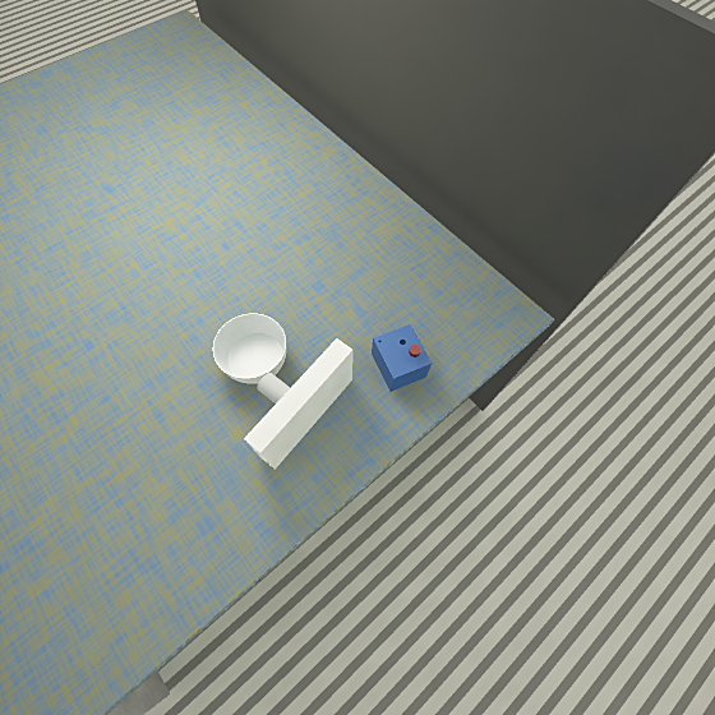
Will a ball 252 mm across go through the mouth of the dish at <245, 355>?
no
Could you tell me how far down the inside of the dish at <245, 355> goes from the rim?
50 mm
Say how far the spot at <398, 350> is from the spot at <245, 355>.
271 mm
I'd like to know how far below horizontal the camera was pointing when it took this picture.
65°
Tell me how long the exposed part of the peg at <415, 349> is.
11 mm
